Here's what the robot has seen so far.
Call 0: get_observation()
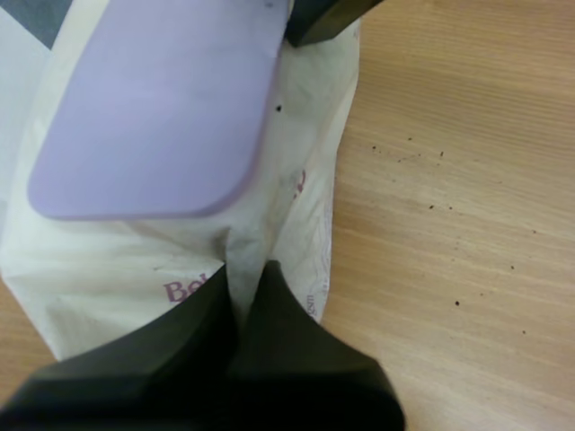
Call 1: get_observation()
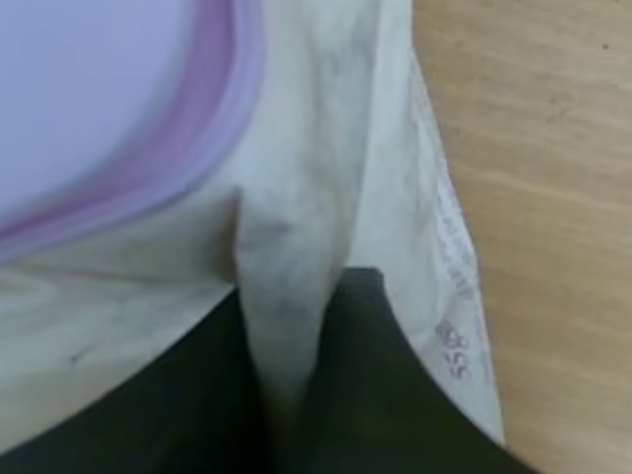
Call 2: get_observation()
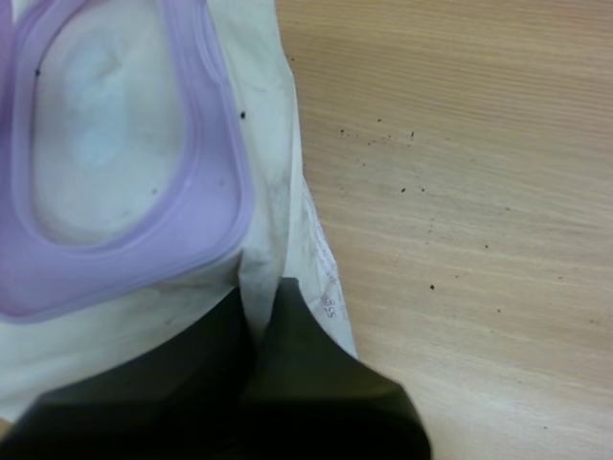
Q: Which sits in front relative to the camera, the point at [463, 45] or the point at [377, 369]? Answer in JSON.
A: {"result": "point at [377, 369]"}
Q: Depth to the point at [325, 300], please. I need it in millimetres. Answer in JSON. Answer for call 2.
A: {"result_mm": 153}
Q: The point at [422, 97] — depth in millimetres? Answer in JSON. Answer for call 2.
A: {"result_mm": 186}
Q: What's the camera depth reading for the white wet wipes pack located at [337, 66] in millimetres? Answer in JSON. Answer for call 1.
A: {"result_mm": 152}
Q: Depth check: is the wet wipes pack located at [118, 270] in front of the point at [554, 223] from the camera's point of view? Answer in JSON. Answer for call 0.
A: {"result": true}
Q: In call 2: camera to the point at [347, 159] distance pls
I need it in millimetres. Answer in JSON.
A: {"result_mm": 173}
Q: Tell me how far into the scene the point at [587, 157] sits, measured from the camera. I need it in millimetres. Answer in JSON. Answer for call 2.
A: {"result_mm": 173}
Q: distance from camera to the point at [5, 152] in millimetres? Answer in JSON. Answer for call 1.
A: {"result_mm": 139}
